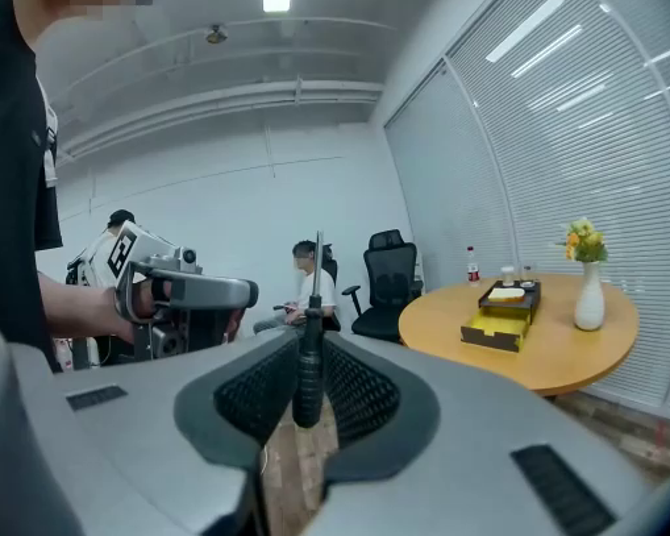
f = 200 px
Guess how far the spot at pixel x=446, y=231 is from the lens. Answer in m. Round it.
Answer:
1.66 m
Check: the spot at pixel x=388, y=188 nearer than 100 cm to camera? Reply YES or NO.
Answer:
NO
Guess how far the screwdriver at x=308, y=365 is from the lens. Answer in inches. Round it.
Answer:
4 in
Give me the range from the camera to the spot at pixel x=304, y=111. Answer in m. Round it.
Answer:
1.99 m
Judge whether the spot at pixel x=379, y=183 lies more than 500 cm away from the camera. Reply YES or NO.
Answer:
NO
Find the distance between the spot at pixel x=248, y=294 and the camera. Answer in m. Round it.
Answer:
0.16 m
